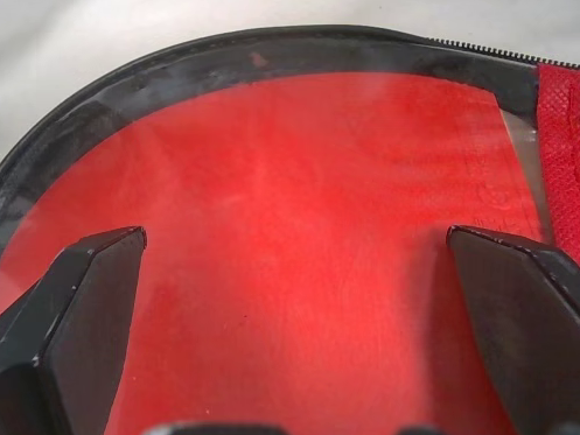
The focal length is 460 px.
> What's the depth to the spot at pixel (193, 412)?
9.5cm
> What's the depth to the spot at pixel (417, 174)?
11.8cm
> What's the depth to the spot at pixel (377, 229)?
11.0cm
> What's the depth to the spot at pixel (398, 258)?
10.6cm
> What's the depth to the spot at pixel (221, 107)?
14.1cm
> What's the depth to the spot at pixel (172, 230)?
11.9cm
